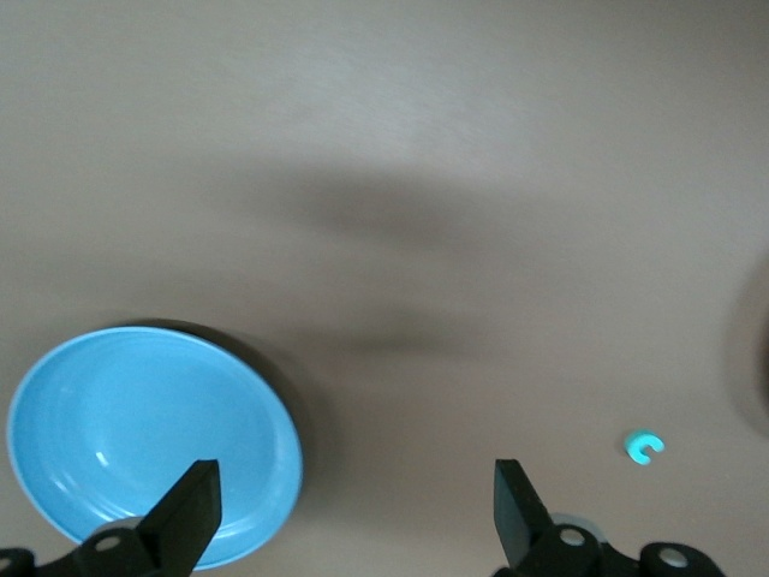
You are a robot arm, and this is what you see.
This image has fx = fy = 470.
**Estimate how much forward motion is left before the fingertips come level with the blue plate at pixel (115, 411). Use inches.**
6.5 inches in the pointing direction.

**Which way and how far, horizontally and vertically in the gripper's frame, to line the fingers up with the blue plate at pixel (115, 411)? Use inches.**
Go 7.3 inches to the left and 1.5 inches down.

